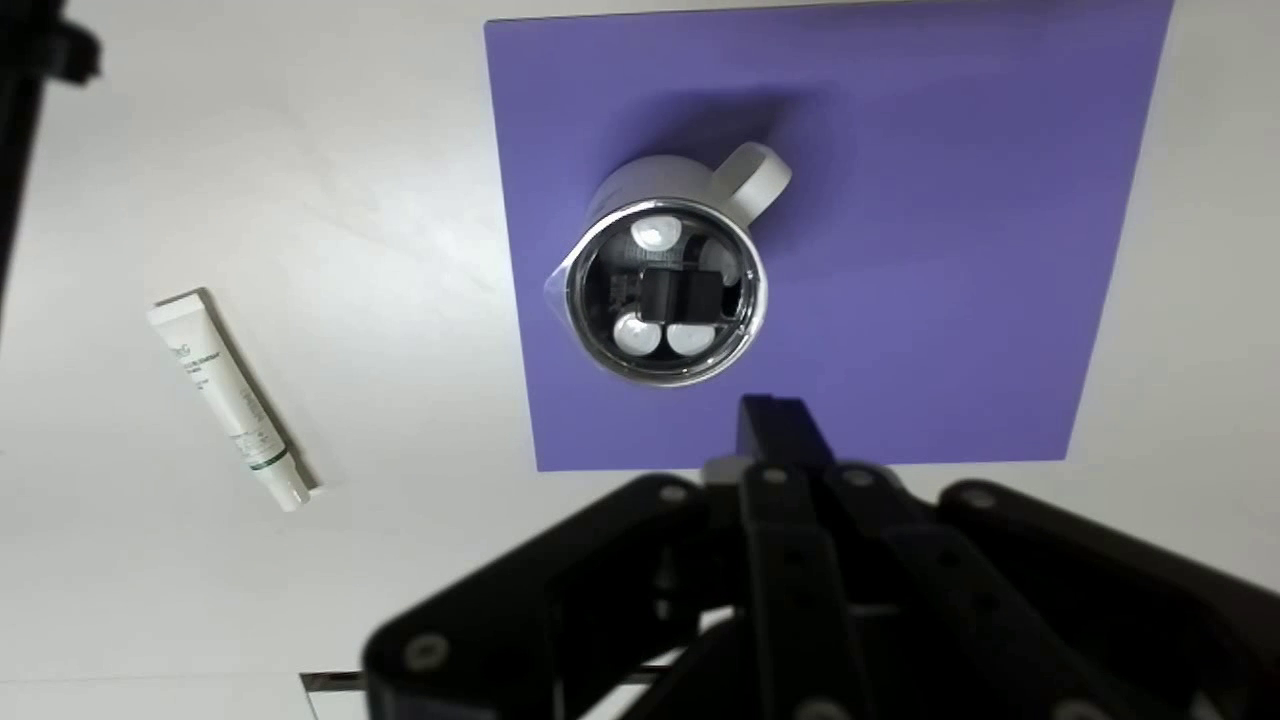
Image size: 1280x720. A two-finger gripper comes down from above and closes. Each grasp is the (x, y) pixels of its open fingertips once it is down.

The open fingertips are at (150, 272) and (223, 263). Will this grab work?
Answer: No

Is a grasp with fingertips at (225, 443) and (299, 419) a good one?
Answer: Yes

